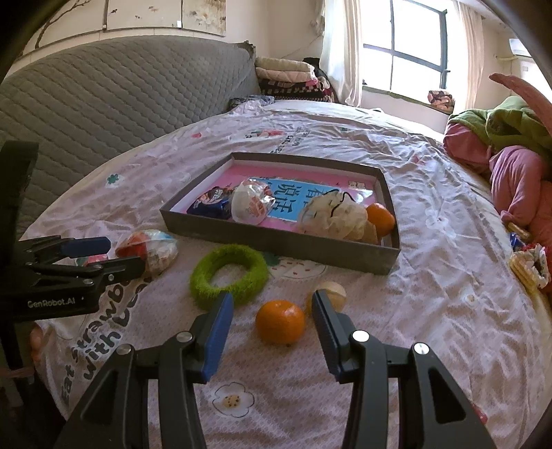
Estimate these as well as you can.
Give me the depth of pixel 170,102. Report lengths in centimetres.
75.5
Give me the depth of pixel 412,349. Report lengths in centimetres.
6.3
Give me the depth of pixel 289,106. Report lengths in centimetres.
114.3
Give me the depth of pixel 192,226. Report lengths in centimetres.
25.5
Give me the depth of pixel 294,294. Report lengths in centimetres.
19.1
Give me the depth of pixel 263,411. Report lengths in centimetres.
11.5
